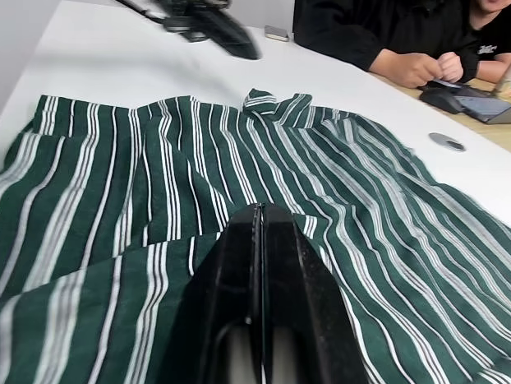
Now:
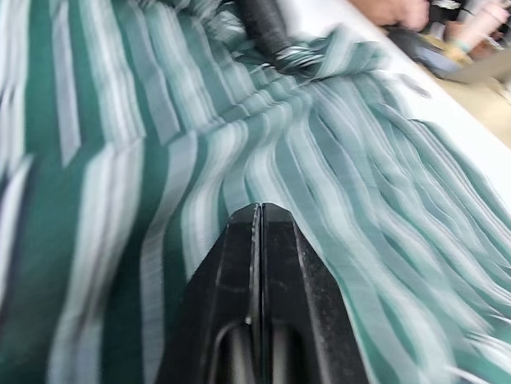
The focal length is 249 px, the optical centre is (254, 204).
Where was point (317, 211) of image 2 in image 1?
[347, 249]
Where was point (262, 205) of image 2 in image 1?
on the gripper
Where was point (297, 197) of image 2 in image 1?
[332, 241]
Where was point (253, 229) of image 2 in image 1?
on the gripper
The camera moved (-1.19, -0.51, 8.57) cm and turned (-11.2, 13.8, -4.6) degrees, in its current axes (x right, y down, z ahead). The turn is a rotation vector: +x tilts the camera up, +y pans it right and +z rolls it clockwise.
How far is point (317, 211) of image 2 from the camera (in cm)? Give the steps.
In image 1: (347, 249)
Lens distortion: small
With the camera's turn undone = (347, 249) rotated by (11.2, -13.8, 4.6) degrees = (280, 203)
Disparity in x = 280 - 317 = -37 px
Pixels from centre = 280 - 254 = 26 px
Depth = (focal length * move right - pixels from centre * move ahead) / disparity = (249 * (-1.19) - 26 * 8.57) / (-37) = (-296.31 - 222.82) / (-37) = -519.13 / (-37) = 14.0 cm
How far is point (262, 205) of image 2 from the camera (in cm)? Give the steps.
In image 1: it moves with the camera, so can't triangulate
Depth by eye ≈ 8.4 cm
